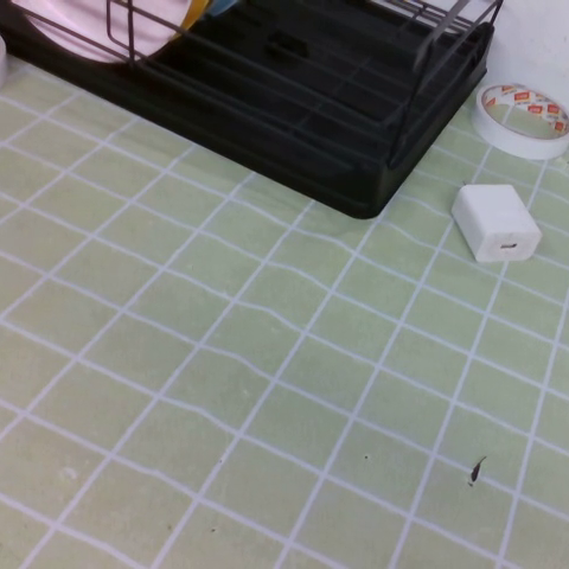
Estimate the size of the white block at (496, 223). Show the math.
Real size ≈ 6.2 cm
Edge pixels: (476, 185), (516, 260)
Apparent size = sqrt((516 - 476)^2 + (260 - 185)^2) = 85 px
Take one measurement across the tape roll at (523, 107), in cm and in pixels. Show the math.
Real size ≈ 8.9 cm
Edge pixels: (477, 99), (568, 145)
Apparent size = sqrt((568 - 477)^2 + (145 - 99)^2) = 102 px
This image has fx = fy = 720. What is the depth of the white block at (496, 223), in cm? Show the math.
Depth = focal length * real size / apparent size = 720 * 6.2 / 85 = 52.5 cm
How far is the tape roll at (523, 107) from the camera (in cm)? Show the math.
Depth = focal length * real size / apparent size = 720 * 8.9 / 102 = 62.8 cm
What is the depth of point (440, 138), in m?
0.607
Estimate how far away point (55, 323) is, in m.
0.393
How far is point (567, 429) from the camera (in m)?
0.425
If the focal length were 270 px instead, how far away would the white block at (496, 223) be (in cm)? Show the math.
Depth = focal length * real size / apparent size = 270 * 6.2 / 85 = 19.7 cm
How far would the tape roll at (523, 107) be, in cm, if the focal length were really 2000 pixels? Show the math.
Depth = focal length * real size / apparent size = 2000 * 8.9 / 102 = 174.5 cm
